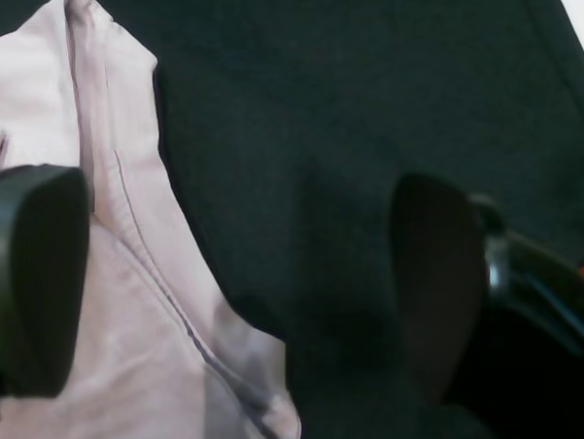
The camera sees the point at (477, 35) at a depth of 9 inches.
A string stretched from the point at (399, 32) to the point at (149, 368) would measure 7 inches.
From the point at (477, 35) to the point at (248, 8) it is 4 inches.
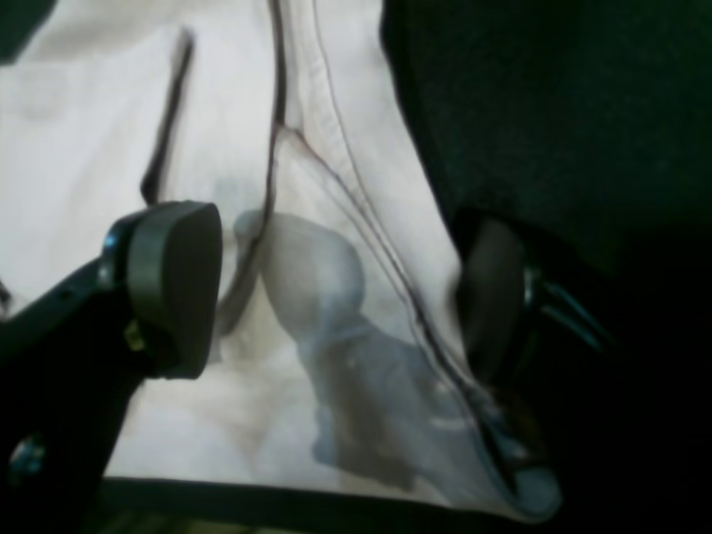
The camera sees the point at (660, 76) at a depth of 3 inches.
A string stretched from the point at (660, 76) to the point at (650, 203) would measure 1 inch.
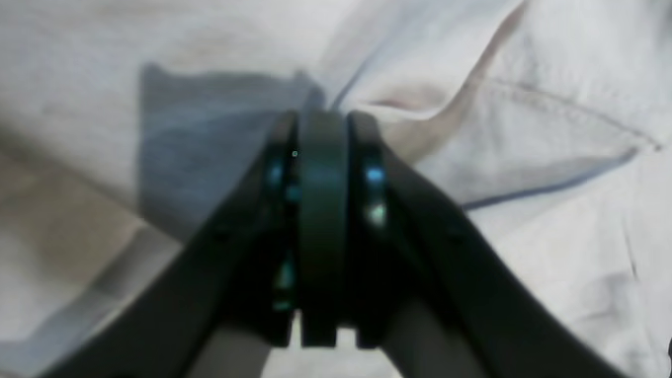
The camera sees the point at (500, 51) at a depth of 5 inches.
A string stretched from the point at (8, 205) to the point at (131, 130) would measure 2 inches.
